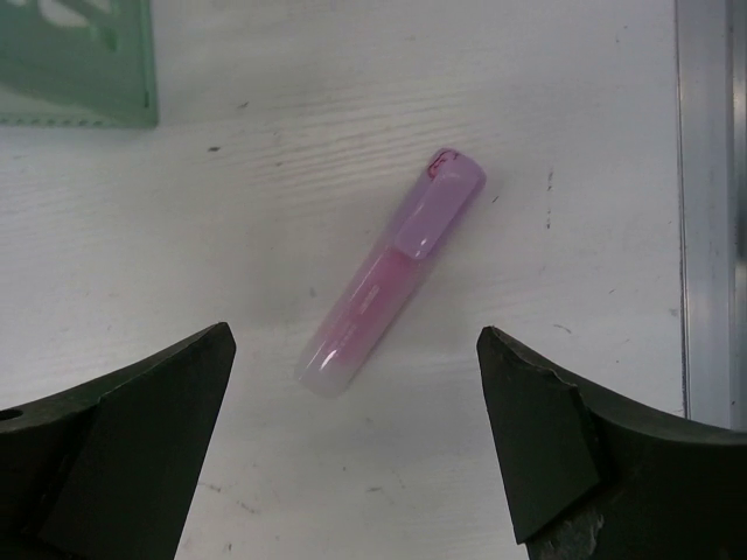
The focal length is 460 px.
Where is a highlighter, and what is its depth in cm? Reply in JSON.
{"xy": [391, 274], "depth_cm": 19.2}
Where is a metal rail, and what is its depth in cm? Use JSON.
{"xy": [705, 210], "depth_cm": 19.7}
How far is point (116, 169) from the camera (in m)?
0.194
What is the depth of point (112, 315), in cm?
20.8
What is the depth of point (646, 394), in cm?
21.0
